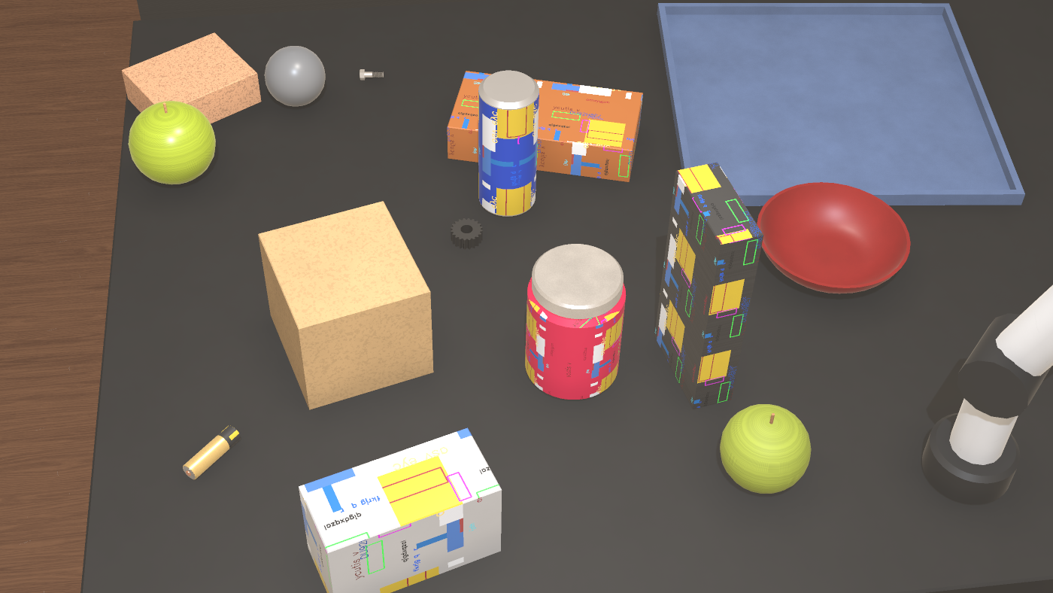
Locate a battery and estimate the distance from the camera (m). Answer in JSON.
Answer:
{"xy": [211, 452], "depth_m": 1.120}

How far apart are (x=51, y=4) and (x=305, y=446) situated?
85.25 inches

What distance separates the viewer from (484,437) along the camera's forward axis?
3.783 ft

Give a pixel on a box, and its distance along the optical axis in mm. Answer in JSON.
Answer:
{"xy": [347, 303], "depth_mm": 1116}

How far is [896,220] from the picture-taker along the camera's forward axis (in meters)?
1.293

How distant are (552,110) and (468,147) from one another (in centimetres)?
8.8

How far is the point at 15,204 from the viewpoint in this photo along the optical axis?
258.9 cm

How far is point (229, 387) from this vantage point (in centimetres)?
118.3

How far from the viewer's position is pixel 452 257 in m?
1.293

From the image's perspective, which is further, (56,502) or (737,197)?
(56,502)

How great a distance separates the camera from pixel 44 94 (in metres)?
2.806

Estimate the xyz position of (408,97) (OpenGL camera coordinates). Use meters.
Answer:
(-0.119, 0.200, -1.449)

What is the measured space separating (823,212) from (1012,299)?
0.602ft

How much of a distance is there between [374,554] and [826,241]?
0.538 meters

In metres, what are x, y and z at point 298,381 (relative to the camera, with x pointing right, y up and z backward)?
(-0.187, -0.069, -1.180)

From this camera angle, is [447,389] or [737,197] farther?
[447,389]

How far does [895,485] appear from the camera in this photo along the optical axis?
1.129m

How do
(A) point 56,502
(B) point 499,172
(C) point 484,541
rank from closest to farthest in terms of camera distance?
1. (C) point 484,541
2. (B) point 499,172
3. (A) point 56,502

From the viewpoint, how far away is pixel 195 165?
1319 millimetres
